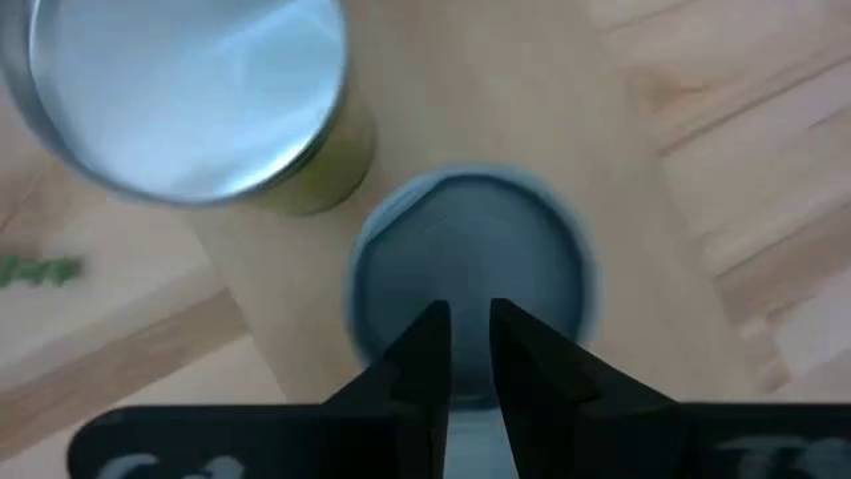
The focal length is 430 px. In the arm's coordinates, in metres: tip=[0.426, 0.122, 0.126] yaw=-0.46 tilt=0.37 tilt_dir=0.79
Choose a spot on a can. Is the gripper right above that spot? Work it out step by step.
Can: pixel (533, 253)
Where the gripper would land: (463, 313)
Gap right in the picture ≈ 0.020 m
Gap up in the picture ≈ 0.016 m
Picture right, in the arm's axes = (cos(yaw), sin(yaw)) = (cos(-0.46), sin(-0.46)) = (0.896, -0.444)
Picture up, in the arm's axes = (-sin(yaw), cos(yaw)) = (0.444, 0.896)
Move = gap right × picture right + gap up × picture up = 0.020 × (0.896, -0.444) + 0.016 × (0.444, 0.896) = (0.025, 0.005) m
Target = tip + move = (0.426, 0.122) + (0.025, 0.005) = (0.451, 0.127) m
Length of the move = √(0.025² + 0.005²) = 0.025 m
Lined up (within 0.02 m)? 0.025 ≥ 0.02, so no
